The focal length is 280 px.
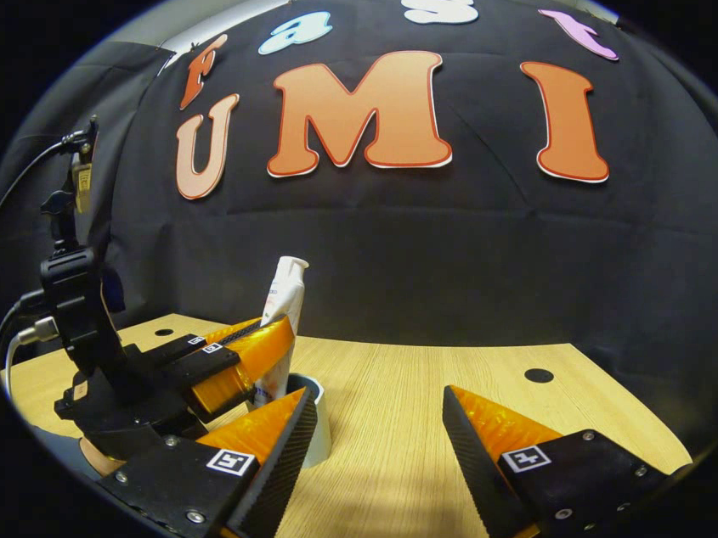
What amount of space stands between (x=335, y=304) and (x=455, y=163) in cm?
40.8

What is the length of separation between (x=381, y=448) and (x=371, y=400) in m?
0.11

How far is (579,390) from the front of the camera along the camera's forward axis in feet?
0.97

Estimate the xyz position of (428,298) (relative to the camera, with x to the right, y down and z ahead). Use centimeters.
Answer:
(13.8, 6.6, 52.2)

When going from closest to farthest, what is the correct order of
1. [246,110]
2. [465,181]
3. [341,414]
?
[341,414] < [465,181] < [246,110]

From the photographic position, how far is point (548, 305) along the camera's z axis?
0.44 meters

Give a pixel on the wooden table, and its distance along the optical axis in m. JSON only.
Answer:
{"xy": [406, 422], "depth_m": 0.311}

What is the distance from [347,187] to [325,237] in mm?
123

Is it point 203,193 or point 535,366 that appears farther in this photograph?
point 203,193

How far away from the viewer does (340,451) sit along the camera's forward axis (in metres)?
0.26

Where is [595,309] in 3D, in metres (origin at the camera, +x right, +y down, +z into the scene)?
(0.492, 0.092, 0.404)

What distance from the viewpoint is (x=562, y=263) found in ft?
1.35

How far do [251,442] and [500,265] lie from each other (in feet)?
1.62

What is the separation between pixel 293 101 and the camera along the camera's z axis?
19.64 inches

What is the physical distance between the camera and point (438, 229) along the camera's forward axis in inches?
18.81

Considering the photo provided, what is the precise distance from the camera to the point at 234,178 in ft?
1.96

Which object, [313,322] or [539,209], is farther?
[313,322]

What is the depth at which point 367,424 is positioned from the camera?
1.017ft
